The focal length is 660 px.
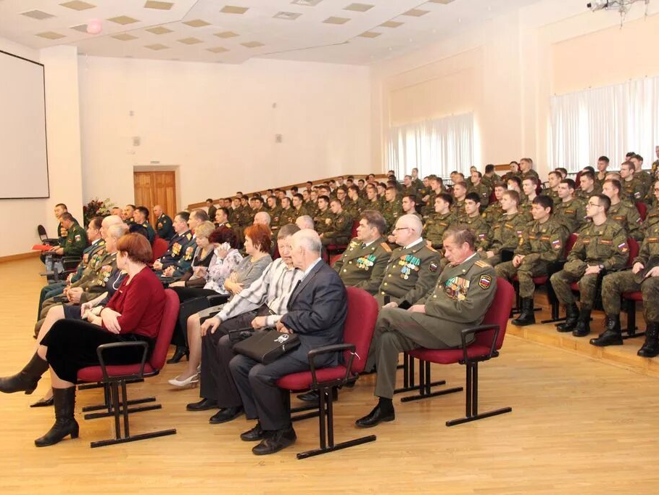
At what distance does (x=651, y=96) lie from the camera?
1046cm

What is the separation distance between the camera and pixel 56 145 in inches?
590

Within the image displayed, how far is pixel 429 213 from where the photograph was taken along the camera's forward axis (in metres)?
10.8

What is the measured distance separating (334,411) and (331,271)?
103 centimetres

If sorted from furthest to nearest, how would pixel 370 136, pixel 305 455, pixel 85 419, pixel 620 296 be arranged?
pixel 370 136 → pixel 620 296 → pixel 85 419 → pixel 305 455

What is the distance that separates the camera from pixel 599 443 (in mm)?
3457

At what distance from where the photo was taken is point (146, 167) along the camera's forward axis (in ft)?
55.9

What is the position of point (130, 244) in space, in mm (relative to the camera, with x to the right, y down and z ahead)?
(-1165, -19, 3867)

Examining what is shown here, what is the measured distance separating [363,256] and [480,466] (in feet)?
7.69

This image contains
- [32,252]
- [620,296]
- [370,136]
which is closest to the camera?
[620,296]

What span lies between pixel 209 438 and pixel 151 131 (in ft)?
46.4

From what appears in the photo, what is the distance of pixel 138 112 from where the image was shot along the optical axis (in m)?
16.6

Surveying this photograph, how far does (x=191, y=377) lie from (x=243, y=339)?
1087 mm

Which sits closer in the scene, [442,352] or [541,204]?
[442,352]

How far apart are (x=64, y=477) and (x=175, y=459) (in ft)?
1.77

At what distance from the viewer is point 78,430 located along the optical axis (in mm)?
3825

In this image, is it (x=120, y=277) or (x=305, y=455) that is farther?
(x=120, y=277)

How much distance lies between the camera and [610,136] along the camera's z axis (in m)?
11.3

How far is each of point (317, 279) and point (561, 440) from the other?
5.13ft

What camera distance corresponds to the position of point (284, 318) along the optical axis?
3526 millimetres

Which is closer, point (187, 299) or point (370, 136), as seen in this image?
point (187, 299)

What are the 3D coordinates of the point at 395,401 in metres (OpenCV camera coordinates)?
(0.43, 1.01, 4.31)

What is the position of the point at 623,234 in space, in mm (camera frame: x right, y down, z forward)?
(2390, -103, 5320)
